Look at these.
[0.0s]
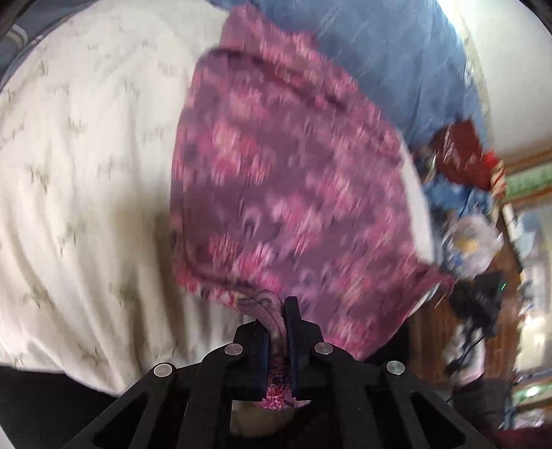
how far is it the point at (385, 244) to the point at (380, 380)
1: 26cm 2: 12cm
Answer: 1: 26cm
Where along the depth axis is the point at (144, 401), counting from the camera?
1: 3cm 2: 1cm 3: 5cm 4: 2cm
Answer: 3: 5cm
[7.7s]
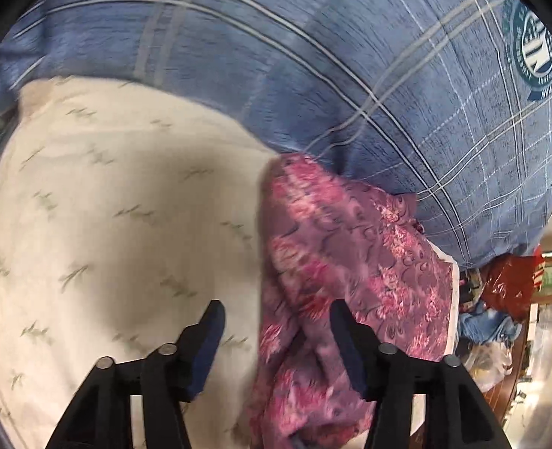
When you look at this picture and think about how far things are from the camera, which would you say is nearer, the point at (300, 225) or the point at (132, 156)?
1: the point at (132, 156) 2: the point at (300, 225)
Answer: 1: the point at (132, 156)
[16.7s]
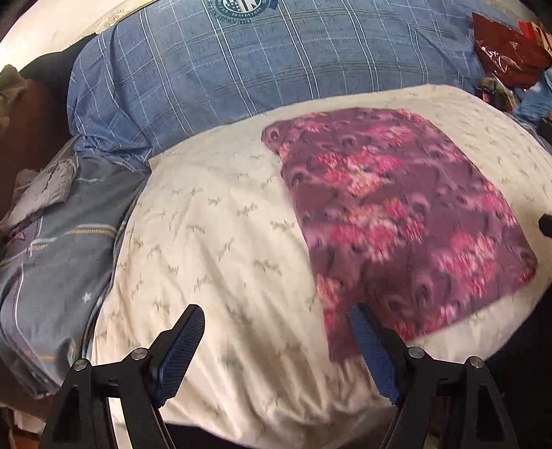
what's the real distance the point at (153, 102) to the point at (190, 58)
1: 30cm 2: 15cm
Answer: 2: 15cm
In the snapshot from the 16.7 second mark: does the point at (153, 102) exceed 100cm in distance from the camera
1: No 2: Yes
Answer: 1: No
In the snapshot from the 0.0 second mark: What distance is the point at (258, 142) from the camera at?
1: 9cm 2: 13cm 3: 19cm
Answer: 3: 19cm
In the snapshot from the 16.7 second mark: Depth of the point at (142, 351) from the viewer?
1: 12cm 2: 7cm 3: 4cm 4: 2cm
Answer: 2: 7cm
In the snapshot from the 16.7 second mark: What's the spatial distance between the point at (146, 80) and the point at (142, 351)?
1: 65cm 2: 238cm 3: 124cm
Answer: 1: 65cm
